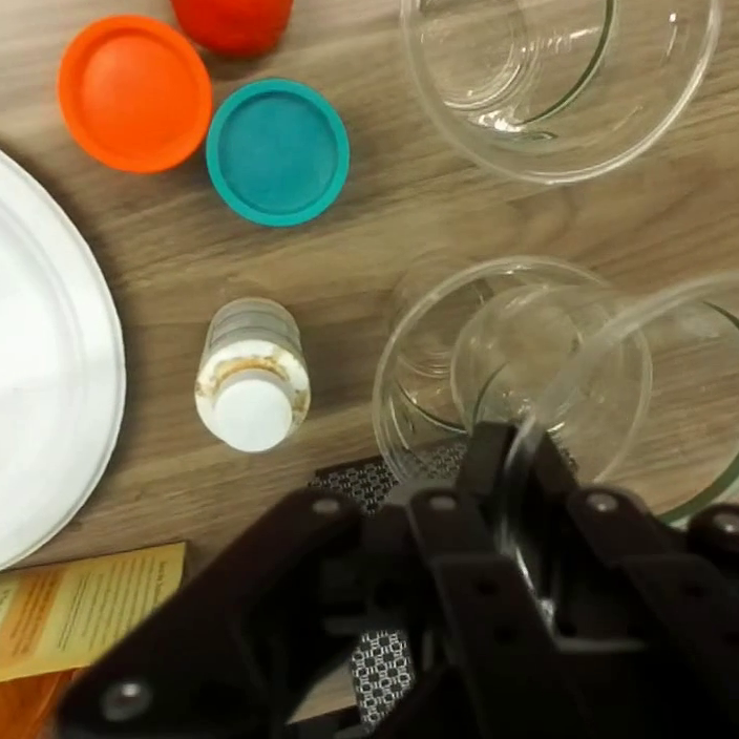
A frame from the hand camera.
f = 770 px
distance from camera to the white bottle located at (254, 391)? I'd say 0.258 metres.
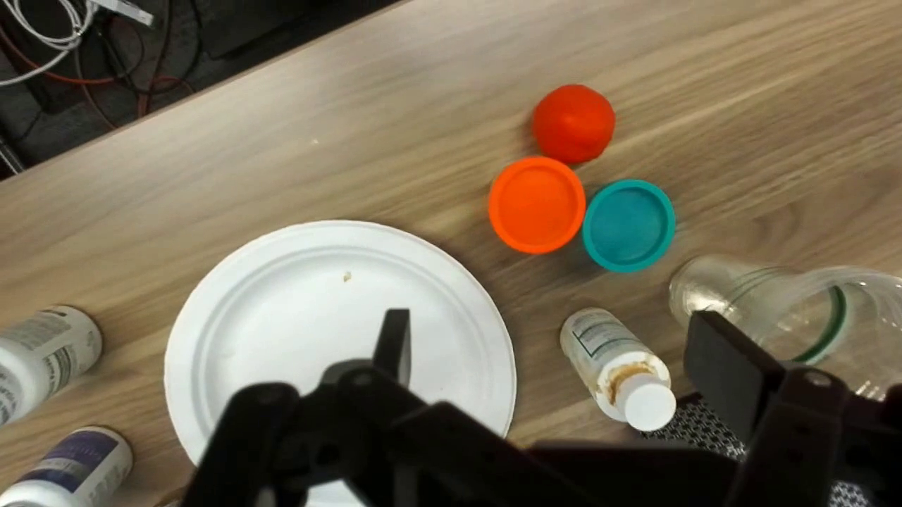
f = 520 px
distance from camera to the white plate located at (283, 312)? I'd say 0.330 metres.
